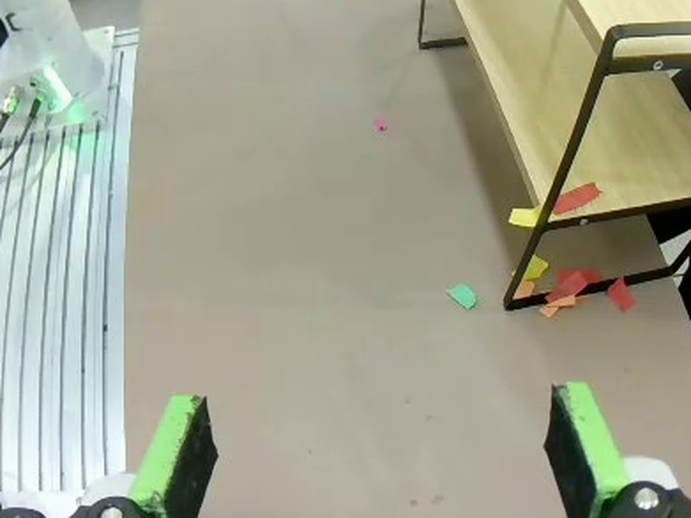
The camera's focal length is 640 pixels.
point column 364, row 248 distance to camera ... 68.1 centimeters
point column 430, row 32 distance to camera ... 84.4 centimeters
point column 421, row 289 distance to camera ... 65.6 centimeters
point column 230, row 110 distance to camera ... 78.4 centimeters
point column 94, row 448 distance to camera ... 71.3 centimeters
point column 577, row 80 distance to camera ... 58.2 centimeters
